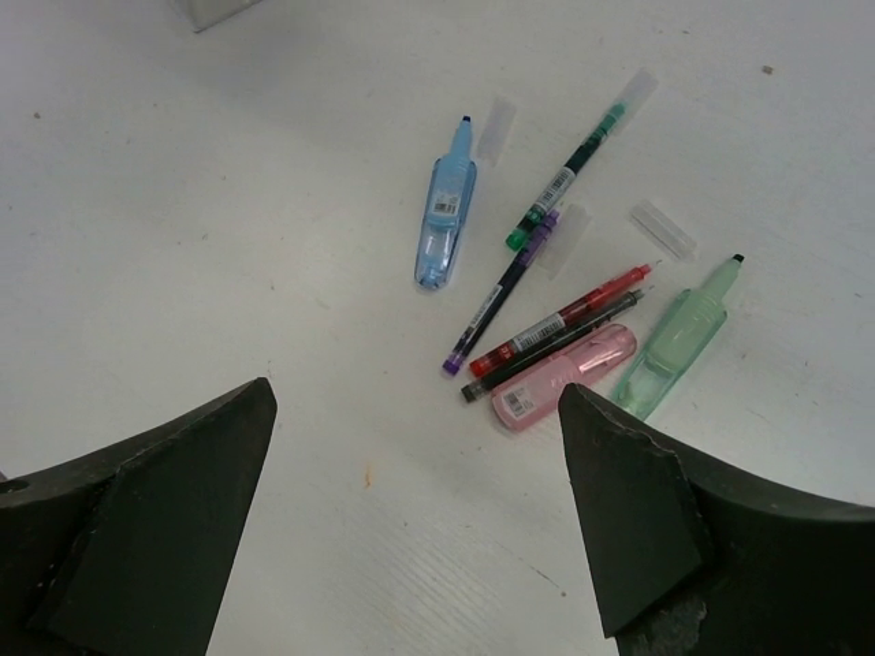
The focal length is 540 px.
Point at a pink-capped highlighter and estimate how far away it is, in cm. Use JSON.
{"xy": [524, 399], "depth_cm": 28.8}
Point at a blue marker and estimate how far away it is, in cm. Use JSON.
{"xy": [454, 174], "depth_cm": 32.9}
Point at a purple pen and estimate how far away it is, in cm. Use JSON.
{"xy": [542, 233], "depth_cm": 31.8}
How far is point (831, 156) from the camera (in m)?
0.303
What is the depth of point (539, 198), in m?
0.321
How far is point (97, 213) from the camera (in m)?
0.387
